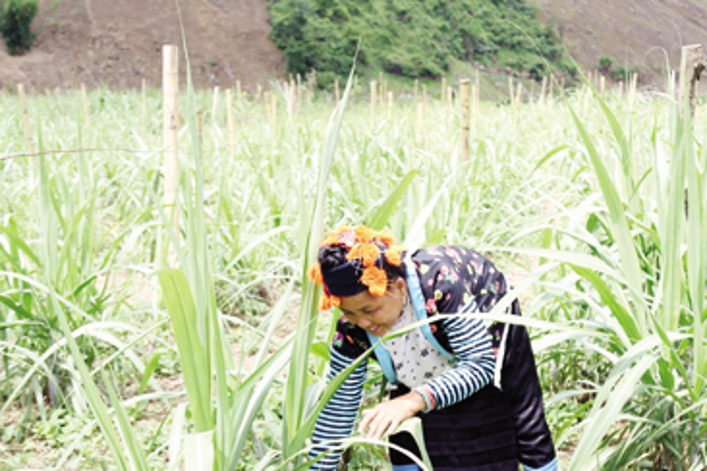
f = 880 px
depth of the striped sleeve at (x=335, y=419):
2.61 m
d(the striped sleeve at (x=335, y=419), the woman at (x=433, y=377)):
0.33 m
the patterned head wrap at (x=356, y=265) ↔ the surface at (x=420, y=267) distance:
0.30 m
the patterned head wrap distance from viewpoint:
2.31 m
lens-to-woman distance:
2.71 m
nearer to lens (the surface at (x=33, y=350) / the surface at (x=323, y=280)):
The surface at (x=323, y=280)
the surface at (x=454, y=437) z-depth:
2.78 m
camera-to-surface at (x=420, y=267) distance:
2.55 m
